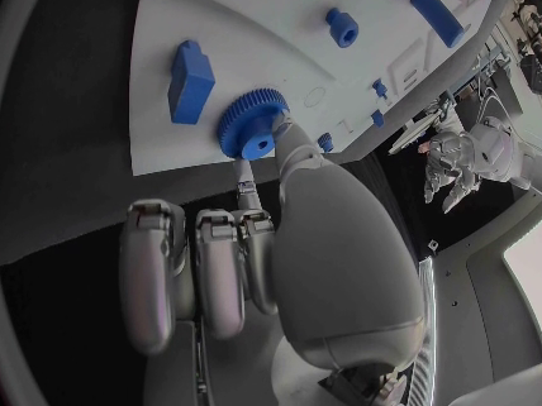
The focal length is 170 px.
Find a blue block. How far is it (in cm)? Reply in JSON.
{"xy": [189, 79], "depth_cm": 5.0}
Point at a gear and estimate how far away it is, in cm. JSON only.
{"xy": [251, 124], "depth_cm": 11.3}
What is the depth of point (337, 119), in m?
0.221
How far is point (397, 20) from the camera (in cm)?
9.3
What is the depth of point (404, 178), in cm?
241.9
